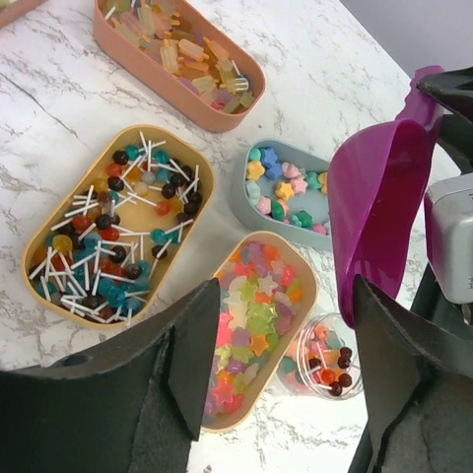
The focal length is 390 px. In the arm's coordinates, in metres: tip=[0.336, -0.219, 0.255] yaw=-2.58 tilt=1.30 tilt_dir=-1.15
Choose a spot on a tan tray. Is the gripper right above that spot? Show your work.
Tan tray: pixel (115, 227)
Going straight down, the gripper lands at: (163, 348)
Error right in the picture ~ -0.058 m
Error up in the picture ~ 0.101 m
Picture right, in the arm's axes = (cos(yaw), sin(yaw)) = (cos(-2.58), sin(-2.58)) = (-0.846, -0.533)
Picture up, in the arm's axes = (-sin(yaw), cos(yaw)) = (0.533, -0.846)
Move = error right * picture right + error up * picture up = -0.058 * (-0.846, -0.533) + 0.101 * (0.533, -0.846) = (0.103, -0.055) m
Target = tip + move = (0.336, -0.219) + (0.103, -0.055) = (0.439, -0.274) m
Length of the move = sqrt(0.103**2 + (-0.055)**2) = 0.117 m
Lined up (within 0.02 m)? 0.117 >= 0.02, so no
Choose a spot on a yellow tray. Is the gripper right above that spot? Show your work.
Yellow tray: pixel (253, 325)
Going straight down, the gripper lands at: (163, 348)
Error right in the picture ~ 0.085 m
Error up in the picture ~ 0.026 m
Picture right, in the arm's axes = (cos(yaw), sin(yaw)) = (cos(-2.58), sin(-2.58)) = (-0.846, -0.533)
Picture up, in the arm's axes = (-sin(yaw), cos(yaw)) = (0.533, -0.846)
Move = error right * picture right + error up * picture up = 0.085 * (-0.846, -0.533) + 0.026 * (0.533, -0.846) = (-0.058, -0.067) m
Target = tip + move = (0.336, -0.219) + (-0.058, -0.067) = (0.278, -0.286) m
Length of the move = sqrt((-0.058)**2 + (-0.067)**2) = 0.089 m
Lined up (within 0.02 m)? 0.089 >= 0.02, so no
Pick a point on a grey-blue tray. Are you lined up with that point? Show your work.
Grey-blue tray: pixel (285, 192)
Going straight down, the gripper lands at: (163, 348)
Error right in the picture ~ 0.113 m
Error up in the picture ~ 0.180 m
Picture right, in the arm's axes = (cos(yaw), sin(yaw)) = (cos(-2.58), sin(-2.58)) = (-0.846, -0.533)
Picture up, in the arm's axes = (-sin(yaw), cos(yaw)) = (0.533, -0.846)
Move = error right * picture right + error up * picture up = 0.113 * (-0.846, -0.533) + 0.180 * (0.533, -0.846) = (0.000, -0.213) m
Target = tip + move = (0.336, -0.219) + (0.000, -0.213) = (0.336, -0.432) m
Length of the move = sqrt(0.000**2 + (-0.213)**2) = 0.213 m
Lined up (within 0.02 m)? 0.213 >= 0.02, so no
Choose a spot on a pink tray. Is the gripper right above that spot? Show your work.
Pink tray: pixel (179, 59)
Going straight down, the gripper lands at: (163, 348)
Error right in the picture ~ -0.025 m (measured in the arm's xy plane; from this camera angle, the point appears right of the landing spot)
Error up in the picture ~ 0.316 m
Picture right, in the arm's axes = (cos(yaw), sin(yaw)) = (cos(-2.58), sin(-2.58)) = (-0.846, -0.533)
Picture up, in the arm's axes = (-sin(yaw), cos(yaw)) = (0.533, -0.846)
Move = error right * picture right + error up * picture up = -0.025 * (-0.846, -0.533) + 0.316 * (0.533, -0.846) = (0.190, -0.254) m
Target = tip + move = (0.336, -0.219) + (0.190, -0.254) = (0.526, -0.473) m
Length of the move = sqrt(0.190**2 + (-0.254)**2) = 0.317 m
Lined up (within 0.02 m)? 0.317 >= 0.02, so no
